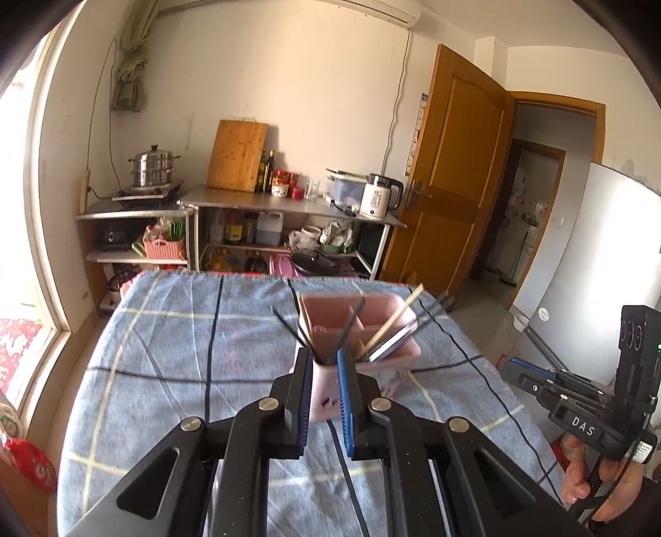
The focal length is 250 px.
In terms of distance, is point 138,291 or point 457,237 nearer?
point 138,291

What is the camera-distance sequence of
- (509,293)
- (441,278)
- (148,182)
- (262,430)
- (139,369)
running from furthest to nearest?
(509,293) → (441,278) → (148,182) → (139,369) → (262,430)

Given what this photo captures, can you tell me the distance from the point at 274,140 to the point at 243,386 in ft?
4.857

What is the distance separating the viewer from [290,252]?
5.159 ft

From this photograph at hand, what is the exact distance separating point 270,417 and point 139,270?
1.637m

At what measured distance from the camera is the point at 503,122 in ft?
3.902

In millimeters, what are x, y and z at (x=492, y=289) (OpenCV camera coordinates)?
(2205, 3, 2887)

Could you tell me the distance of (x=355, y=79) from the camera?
1.218m

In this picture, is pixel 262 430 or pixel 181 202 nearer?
pixel 262 430

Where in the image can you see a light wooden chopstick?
[395,319]

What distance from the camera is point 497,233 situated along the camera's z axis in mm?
2839

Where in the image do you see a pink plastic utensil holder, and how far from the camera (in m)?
(373, 350), 0.295 m

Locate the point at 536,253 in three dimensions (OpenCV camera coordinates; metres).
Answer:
(2.297, -0.393, 2.071)

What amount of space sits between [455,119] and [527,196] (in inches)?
106.19

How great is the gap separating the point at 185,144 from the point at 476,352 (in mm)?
1736

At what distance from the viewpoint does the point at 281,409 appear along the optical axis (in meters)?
0.078

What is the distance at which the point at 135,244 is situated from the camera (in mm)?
1036

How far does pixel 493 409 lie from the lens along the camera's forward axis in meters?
0.354

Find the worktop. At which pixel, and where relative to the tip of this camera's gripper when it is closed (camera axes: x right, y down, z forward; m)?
(165, 371), offset (-0.241, 0.087, 0.178)

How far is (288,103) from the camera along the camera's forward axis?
1.239m
